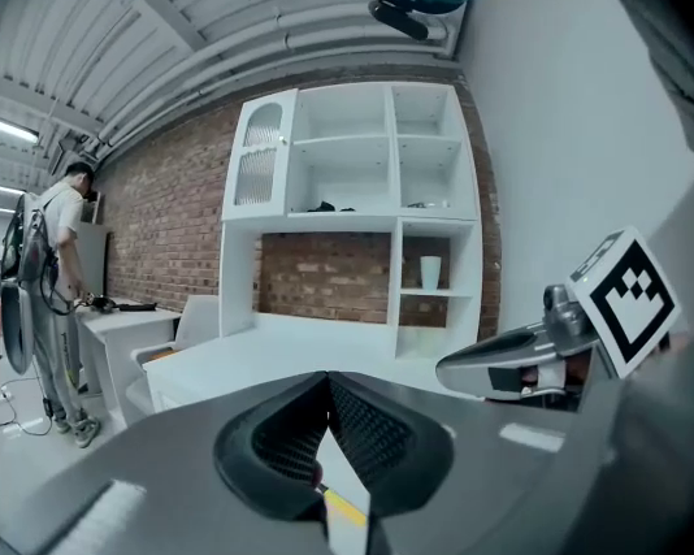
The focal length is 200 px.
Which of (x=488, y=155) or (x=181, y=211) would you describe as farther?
(x=181, y=211)

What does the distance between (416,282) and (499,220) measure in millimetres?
604

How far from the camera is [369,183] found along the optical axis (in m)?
0.895

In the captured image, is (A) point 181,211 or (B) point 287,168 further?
(A) point 181,211

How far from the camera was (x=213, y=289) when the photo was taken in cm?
108.1

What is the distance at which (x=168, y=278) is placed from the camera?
114.1 cm

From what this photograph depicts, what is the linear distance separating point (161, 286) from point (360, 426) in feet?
5.874

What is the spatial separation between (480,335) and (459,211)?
2.281 feet

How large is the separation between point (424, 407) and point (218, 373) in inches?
24.10

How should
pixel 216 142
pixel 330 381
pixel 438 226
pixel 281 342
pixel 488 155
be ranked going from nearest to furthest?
pixel 330 381 < pixel 438 226 < pixel 281 342 < pixel 488 155 < pixel 216 142

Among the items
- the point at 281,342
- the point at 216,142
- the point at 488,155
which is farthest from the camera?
the point at 216,142

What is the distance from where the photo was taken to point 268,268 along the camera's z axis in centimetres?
103.6

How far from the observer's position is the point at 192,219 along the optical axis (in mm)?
1110

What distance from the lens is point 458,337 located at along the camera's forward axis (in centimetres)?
70.3

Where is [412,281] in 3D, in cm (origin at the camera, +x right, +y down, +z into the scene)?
(31.7, 1.8, 92.6)

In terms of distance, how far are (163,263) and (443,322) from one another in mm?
1943

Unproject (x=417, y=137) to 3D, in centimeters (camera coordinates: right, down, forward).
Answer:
(27.4, -53.1, 63.4)

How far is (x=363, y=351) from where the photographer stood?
0.755 m

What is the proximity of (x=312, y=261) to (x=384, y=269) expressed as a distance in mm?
367

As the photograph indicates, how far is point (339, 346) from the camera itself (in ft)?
2.645

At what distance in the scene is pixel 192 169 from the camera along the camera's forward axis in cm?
111.8

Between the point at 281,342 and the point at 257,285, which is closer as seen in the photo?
the point at 281,342

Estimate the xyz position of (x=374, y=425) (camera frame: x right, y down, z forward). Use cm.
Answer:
(1.2, 6.1, 7.0)
